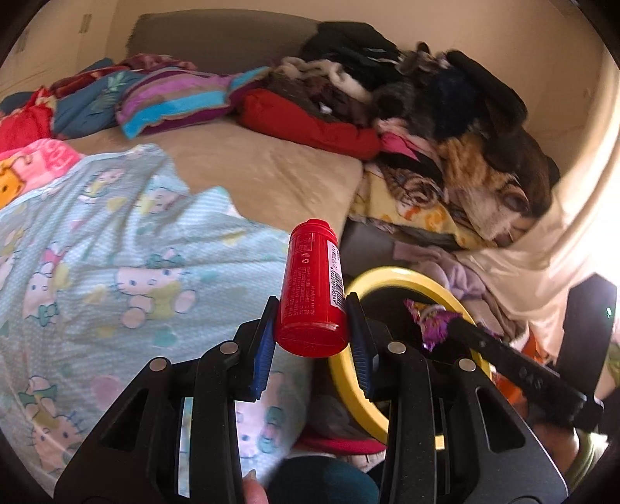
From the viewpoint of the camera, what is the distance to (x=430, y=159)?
759 millimetres

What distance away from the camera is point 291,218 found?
16.23 inches

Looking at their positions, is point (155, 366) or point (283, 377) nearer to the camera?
point (155, 366)

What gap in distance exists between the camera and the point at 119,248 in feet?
0.766

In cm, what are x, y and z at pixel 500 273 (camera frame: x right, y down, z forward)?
(68.2, 9.5, 65.0)

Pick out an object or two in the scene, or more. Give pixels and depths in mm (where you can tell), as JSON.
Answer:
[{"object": "wrapper", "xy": [430, 322]}, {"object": "red plastic bottle", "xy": [313, 291], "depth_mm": 111}, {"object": "yellow-rimmed trash bin", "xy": [372, 407], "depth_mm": 181}, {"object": "light blue cartoon-print blanket", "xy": [116, 271], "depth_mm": 214}]

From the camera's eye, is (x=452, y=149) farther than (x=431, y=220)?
No

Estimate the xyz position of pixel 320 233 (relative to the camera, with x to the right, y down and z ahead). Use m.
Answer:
(0.007, -0.009, 0.155)

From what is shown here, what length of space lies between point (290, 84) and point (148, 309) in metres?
0.796

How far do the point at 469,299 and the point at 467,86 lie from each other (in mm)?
739

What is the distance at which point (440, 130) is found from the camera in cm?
65.7

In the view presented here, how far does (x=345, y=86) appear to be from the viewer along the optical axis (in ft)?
2.432

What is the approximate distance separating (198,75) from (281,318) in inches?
34.61

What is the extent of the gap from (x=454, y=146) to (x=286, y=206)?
2.104 feet

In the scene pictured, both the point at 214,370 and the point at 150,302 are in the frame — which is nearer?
the point at 214,370

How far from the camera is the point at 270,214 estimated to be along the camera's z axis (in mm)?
400

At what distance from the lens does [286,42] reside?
1.003m

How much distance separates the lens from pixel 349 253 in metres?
0.901
